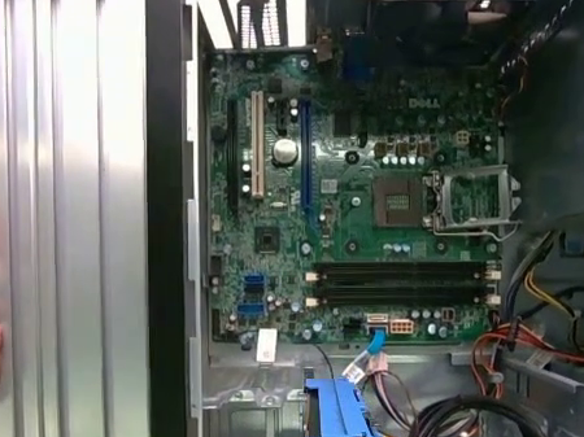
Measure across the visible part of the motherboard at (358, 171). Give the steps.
Actual size ≈ 21.8 cm
Edge pixels: (358, 81), (358, 340)
Size in pixels = 340 − 81 = 259 px
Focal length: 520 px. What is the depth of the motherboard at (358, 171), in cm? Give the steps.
Depth = focal length × actual size / size in pixels = 520 × 21.8 / 259 = 43.8 cm
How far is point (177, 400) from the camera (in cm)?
27.8
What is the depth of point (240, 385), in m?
0.335
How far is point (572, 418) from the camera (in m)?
0.317
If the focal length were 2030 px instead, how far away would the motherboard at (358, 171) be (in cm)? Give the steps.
Depth = focal length × actual size / size in pixels = 2030 × 21.8 / 259 = 170.9 cm
